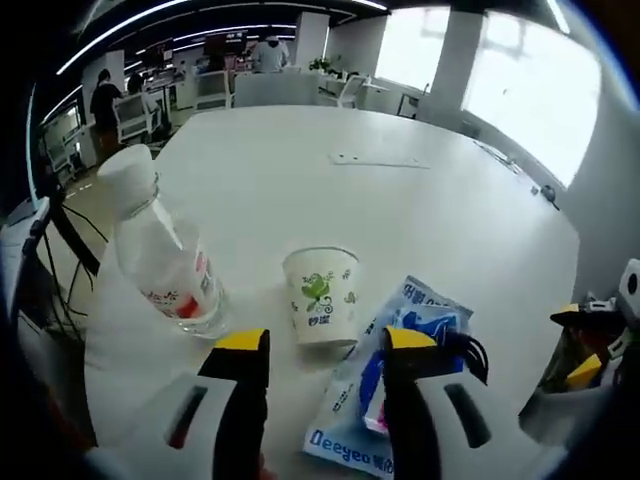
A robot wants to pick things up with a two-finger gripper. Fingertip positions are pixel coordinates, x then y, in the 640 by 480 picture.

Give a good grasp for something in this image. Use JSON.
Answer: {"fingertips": [[271, 286], [366, 315]]}

